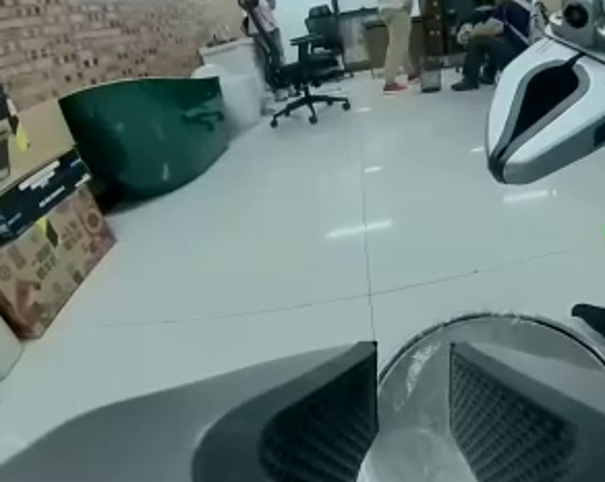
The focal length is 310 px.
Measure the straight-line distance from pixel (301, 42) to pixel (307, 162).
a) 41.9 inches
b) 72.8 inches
a) 41.9 inches

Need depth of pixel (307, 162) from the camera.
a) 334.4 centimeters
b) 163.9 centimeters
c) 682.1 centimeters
b) 163.9 centimeters

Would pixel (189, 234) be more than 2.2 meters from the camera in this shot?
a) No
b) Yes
a) No

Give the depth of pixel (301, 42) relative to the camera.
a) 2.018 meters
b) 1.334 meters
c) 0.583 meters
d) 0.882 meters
a) 2.018 meters

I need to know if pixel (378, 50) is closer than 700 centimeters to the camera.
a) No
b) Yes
b) Yes

